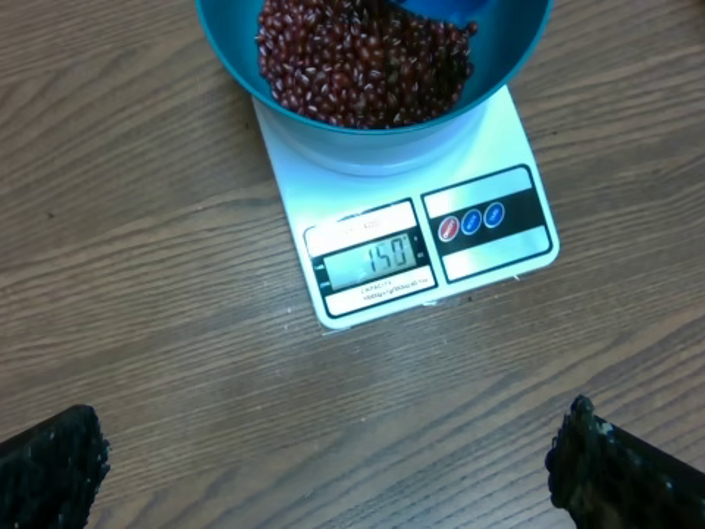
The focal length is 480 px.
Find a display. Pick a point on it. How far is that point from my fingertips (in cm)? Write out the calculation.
Where the fingertips would meet: pixel (332, 434), depth: about 9.5 cm
Display: pixel (381, 257), depth: about 28.4 cm
Ahead = object depth - fingertip depth = 28.4 - 9.5 = 18.9 cm
Right of the fingertips: about 2.7 cm
Down from the fingertips: about -3.8 cm
Total distance = sqrt(ahead^2 + right^2 + down^2) = sqrt(18.9^2 + 2.7^2 + (-3.8)^2) = 19.5 cm
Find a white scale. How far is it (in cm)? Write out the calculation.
Pixel: (419, 215)
Opposite edges: (288, 218), (528, 146)
Size in pixels = sqrt((528 - 288)^2 + (218 - 146)^2) = 251 px
Real size: about 15.1 cm
Depth = focal length * real size / size in pixels = 480 * 15.1 / 251 = 28.9 cm
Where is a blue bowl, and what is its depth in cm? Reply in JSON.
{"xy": [510, 27], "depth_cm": 24.3}
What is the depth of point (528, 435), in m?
0.285
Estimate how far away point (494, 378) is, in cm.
29.0
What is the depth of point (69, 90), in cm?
31.8
